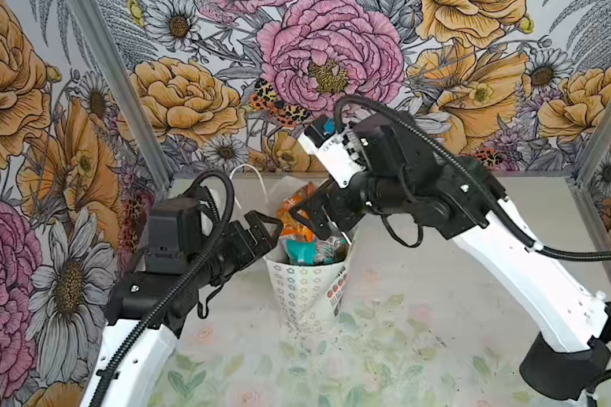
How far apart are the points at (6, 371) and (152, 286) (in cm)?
43.5
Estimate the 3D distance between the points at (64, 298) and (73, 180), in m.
0.234
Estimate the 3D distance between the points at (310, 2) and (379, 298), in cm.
65.2
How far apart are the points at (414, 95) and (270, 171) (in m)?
0.477
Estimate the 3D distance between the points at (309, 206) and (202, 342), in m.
0.529
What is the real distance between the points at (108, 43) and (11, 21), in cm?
23.9
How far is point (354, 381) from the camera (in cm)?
87.6
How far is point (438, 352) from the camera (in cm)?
91.4
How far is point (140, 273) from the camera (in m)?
0.543
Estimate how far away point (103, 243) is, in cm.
97.8
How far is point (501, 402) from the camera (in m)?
0.847
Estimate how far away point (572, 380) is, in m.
0.488
